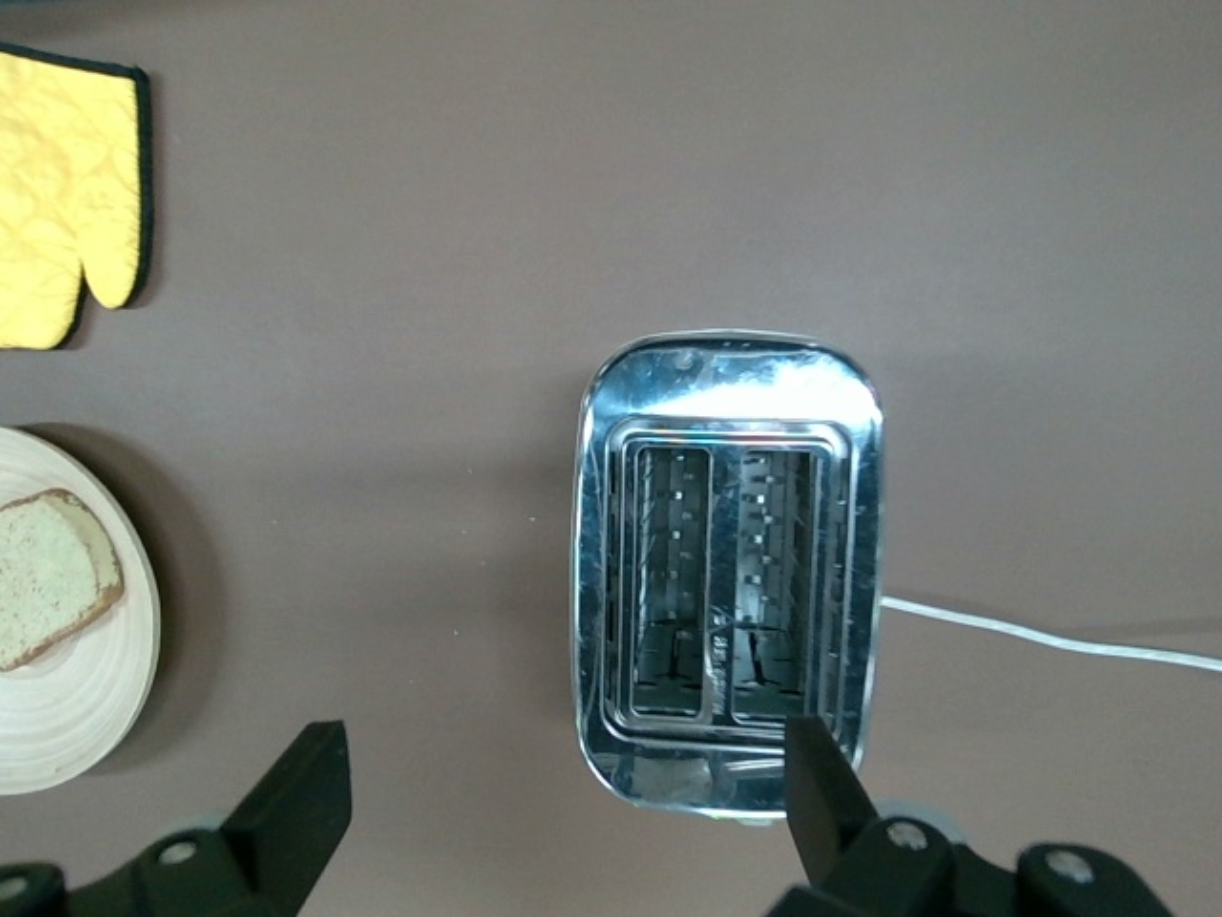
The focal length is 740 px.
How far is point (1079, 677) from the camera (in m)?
0.518
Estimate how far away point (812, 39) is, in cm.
50.3
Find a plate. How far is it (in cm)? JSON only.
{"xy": [86, 734], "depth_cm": 59.9}
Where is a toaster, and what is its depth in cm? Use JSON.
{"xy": [730, 575], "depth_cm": 36.9}
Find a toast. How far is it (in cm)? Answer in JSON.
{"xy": [56, 575], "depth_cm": 59.5}
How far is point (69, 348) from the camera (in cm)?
59.2
